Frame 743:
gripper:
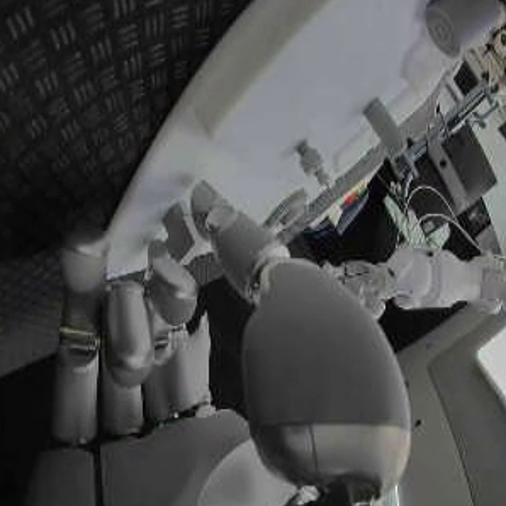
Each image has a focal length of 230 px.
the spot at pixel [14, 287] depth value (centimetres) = 7.5
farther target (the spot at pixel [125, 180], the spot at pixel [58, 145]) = spot at pixel [125, 180]
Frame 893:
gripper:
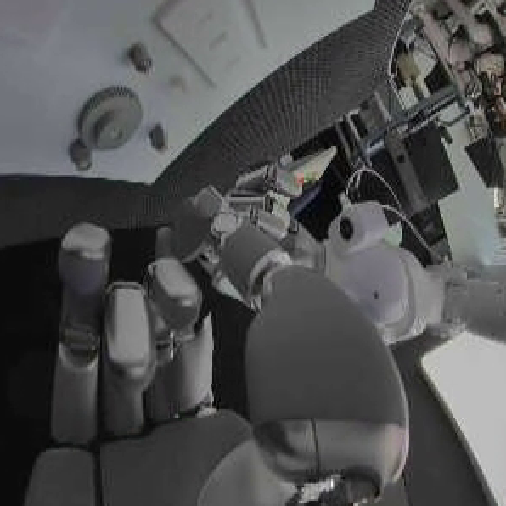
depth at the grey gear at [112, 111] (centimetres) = 15.4
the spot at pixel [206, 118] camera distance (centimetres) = 28.0
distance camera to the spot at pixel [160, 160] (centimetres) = 29.8
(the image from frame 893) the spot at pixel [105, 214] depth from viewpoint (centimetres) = 32.6
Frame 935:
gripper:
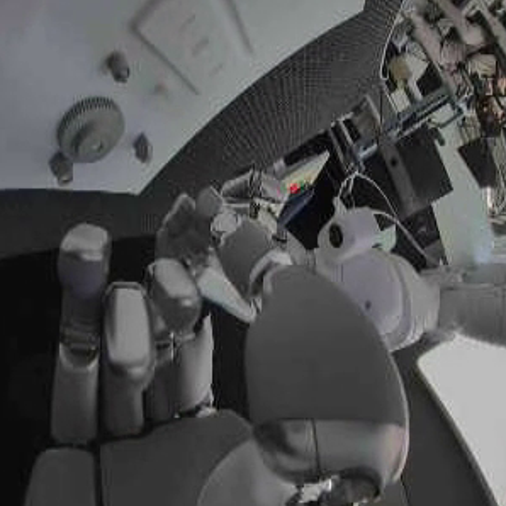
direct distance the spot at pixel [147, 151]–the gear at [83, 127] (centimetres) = 8.0
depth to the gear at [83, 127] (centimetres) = 14.1
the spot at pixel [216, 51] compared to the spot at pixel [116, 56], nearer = spot at pixel [116, 56]
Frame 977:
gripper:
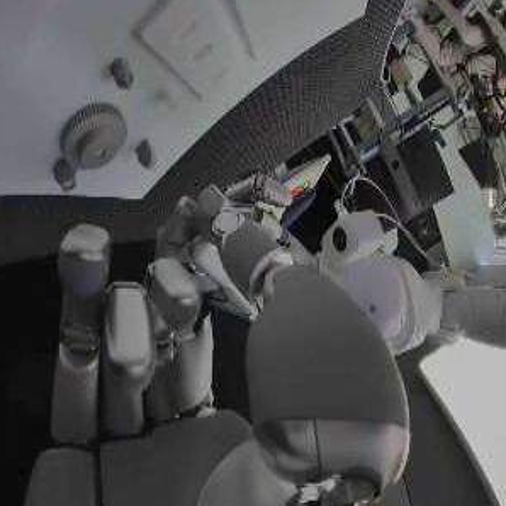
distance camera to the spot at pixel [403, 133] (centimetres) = 103.4
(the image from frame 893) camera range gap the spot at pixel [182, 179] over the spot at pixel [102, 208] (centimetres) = 10.6
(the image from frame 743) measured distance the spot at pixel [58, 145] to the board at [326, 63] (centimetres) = 10.5
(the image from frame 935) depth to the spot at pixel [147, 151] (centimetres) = 21.8
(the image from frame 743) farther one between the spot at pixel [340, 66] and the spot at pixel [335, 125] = spot at pixel [335, 125]
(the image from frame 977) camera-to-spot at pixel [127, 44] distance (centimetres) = 12.0
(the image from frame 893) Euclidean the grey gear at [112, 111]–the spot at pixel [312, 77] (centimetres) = 30.4
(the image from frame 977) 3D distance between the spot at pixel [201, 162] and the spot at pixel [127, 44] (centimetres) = 24.2
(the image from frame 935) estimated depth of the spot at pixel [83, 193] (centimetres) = 22.8
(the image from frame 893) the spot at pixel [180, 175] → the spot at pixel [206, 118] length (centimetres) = 13.4
